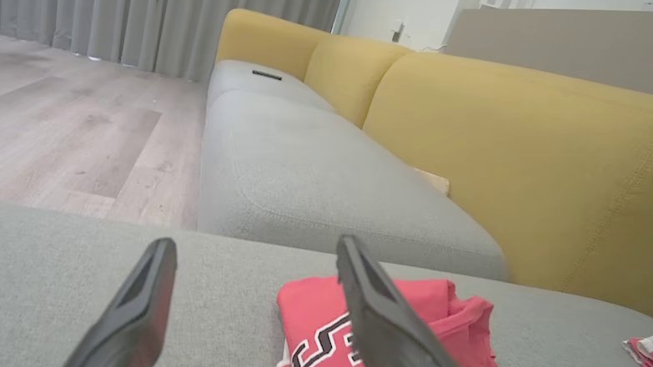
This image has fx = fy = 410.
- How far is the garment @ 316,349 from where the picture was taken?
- 254 millimetres
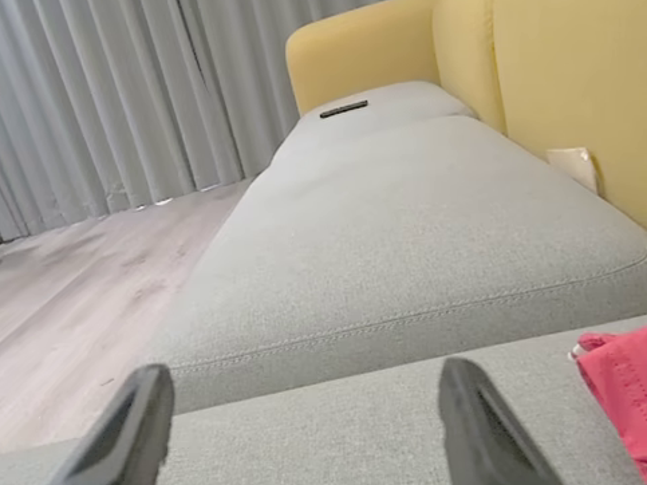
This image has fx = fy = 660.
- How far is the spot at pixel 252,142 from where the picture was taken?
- 3863 millimetres
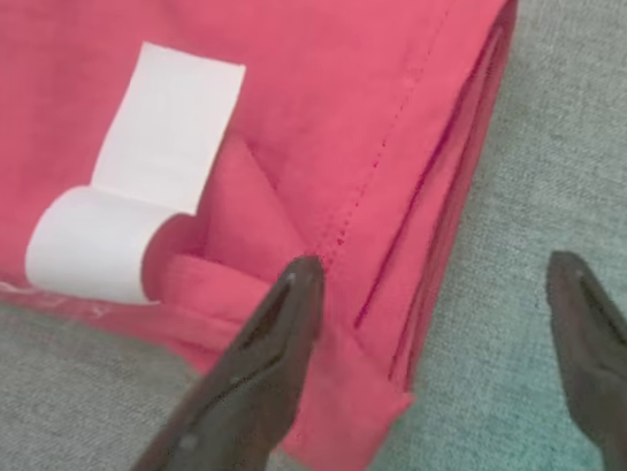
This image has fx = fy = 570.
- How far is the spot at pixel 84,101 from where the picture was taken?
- 146 millimetres
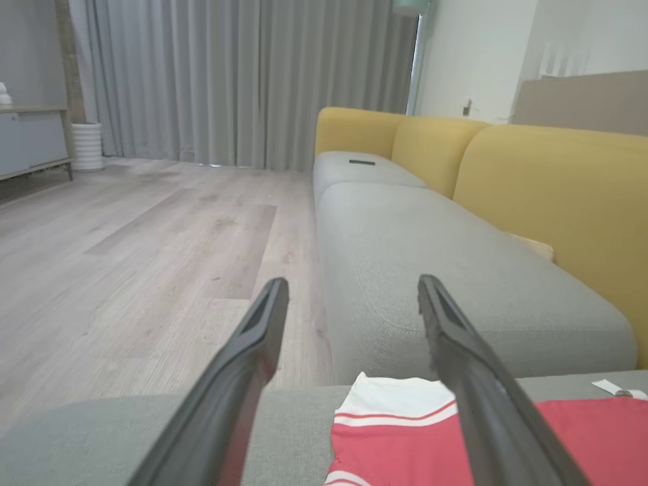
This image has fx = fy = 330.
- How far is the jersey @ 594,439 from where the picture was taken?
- 282 millimetres
